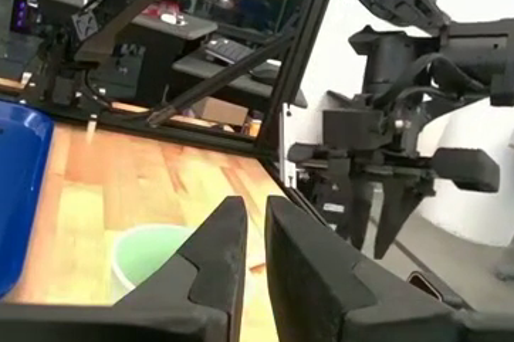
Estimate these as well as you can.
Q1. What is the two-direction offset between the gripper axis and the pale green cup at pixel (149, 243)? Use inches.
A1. To line the gripper up with the pale green cup at pixel (149, 243) in its own frame, it should move 2 inches left and 4 inches down.

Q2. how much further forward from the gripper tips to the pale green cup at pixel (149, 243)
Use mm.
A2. 152 millimeters ahead.

